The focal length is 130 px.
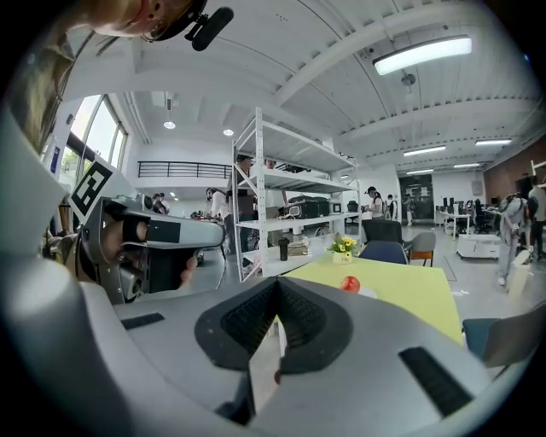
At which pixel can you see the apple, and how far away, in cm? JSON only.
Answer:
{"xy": [350, 284], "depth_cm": 42.8}

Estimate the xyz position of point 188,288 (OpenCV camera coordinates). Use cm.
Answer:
(-107.8, 91.5, 127.7)

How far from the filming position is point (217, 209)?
2.55m

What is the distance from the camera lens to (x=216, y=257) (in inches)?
94.19

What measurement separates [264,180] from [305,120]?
1.71 metres

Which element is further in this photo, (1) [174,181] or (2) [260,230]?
(1) [174,181]

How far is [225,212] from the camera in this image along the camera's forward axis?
8.261 feet

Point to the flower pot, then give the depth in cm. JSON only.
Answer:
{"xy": [343, 248], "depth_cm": 71.4}

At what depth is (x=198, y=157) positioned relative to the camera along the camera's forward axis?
5.75 metres

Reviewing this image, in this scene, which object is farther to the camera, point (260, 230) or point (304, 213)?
point (304, 213)

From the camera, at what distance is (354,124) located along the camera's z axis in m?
2.18

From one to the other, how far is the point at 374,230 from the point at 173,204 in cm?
774.5

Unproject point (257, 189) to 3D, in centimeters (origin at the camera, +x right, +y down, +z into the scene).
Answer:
(-13.8, -17.9, 90.9)

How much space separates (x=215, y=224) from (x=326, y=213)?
5.294ft

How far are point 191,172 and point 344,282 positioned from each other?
7.41m

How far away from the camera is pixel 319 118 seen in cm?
211.9

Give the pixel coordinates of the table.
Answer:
[410, 290]

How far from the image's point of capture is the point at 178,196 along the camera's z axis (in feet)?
18.52

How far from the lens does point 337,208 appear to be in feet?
5.94
